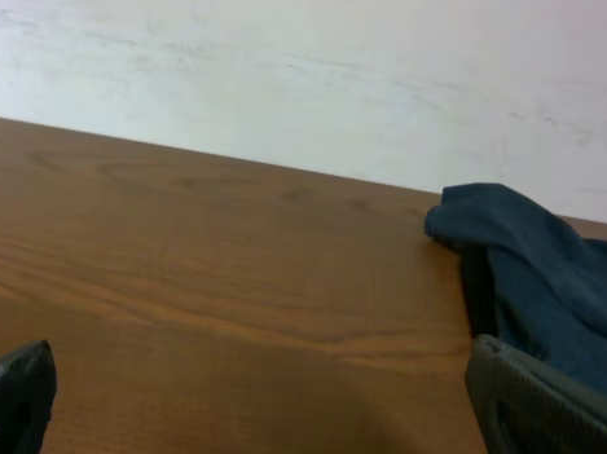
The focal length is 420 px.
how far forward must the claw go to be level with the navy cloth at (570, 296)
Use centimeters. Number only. 24.1
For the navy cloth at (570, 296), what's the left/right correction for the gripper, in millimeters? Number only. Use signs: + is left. -278
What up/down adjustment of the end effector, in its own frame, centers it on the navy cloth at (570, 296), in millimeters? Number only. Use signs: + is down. 147
